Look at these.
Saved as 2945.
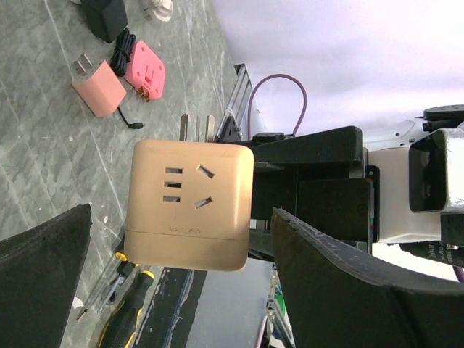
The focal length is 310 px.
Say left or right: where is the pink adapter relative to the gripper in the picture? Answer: left
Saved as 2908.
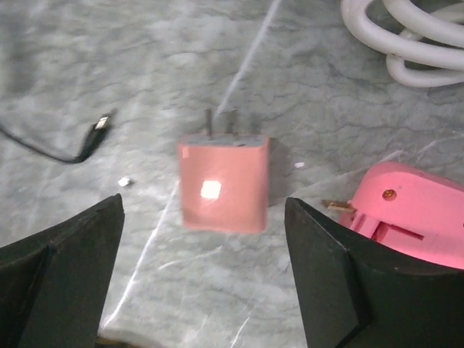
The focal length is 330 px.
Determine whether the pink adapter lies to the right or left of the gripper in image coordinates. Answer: right
